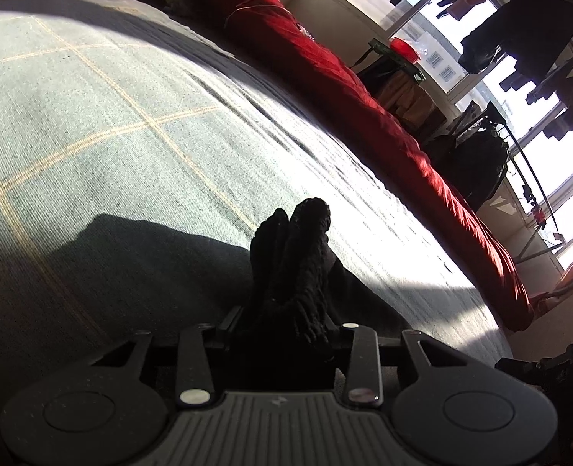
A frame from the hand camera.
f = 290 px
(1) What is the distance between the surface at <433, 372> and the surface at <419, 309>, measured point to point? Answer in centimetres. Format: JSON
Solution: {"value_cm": 32.0}
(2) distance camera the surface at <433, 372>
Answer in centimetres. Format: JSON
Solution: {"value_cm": 6.5}
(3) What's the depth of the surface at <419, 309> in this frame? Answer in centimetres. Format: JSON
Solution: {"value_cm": 34.6}
